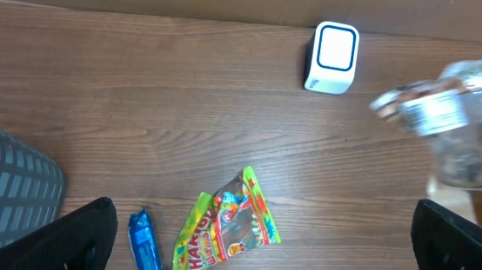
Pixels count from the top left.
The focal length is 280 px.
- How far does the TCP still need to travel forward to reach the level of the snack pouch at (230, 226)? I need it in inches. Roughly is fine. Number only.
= 10
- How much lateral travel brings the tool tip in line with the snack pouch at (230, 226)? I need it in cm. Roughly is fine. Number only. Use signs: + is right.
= -5
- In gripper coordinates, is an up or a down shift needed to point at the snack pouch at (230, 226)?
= down
